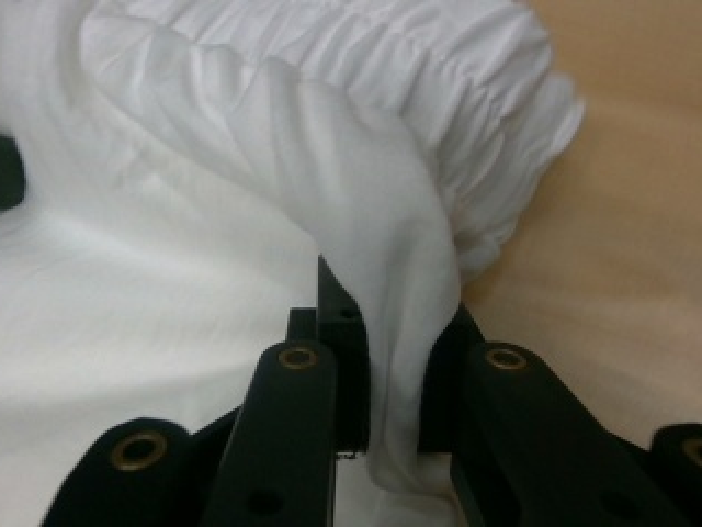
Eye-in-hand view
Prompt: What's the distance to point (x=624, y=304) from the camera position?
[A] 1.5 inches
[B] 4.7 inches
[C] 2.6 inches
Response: B

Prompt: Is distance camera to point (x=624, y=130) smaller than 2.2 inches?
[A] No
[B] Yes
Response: A

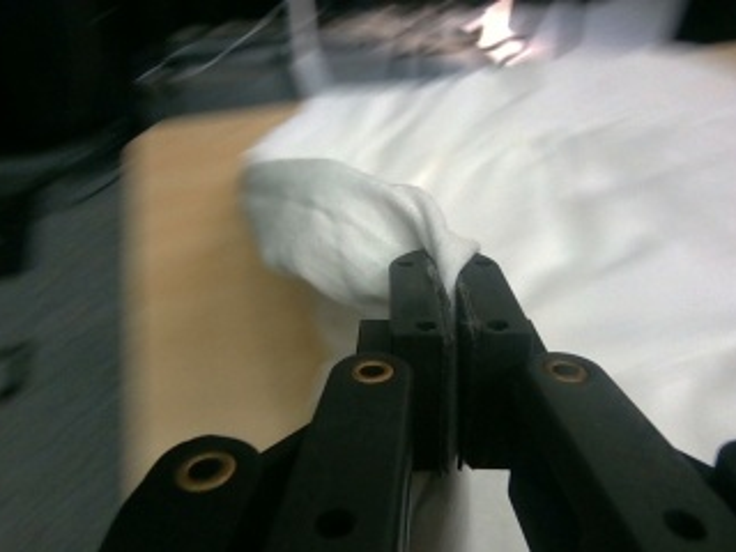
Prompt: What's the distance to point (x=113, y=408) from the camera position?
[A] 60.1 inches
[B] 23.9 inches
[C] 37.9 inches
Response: C

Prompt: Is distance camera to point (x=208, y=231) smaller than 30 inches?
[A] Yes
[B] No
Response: A

